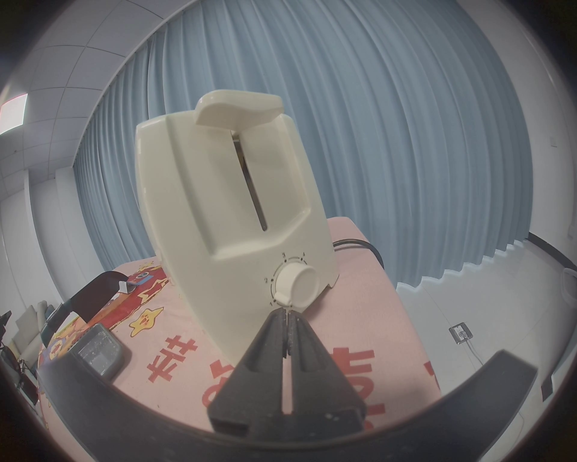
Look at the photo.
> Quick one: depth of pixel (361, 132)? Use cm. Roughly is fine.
62 cm.
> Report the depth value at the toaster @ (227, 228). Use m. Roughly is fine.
0.08 m.
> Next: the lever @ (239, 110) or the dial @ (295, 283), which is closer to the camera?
The lever.
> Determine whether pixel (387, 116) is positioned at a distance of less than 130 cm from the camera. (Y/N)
Y.
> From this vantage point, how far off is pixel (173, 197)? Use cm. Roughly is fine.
6 cm.
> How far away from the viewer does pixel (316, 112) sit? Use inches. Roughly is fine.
25 in.
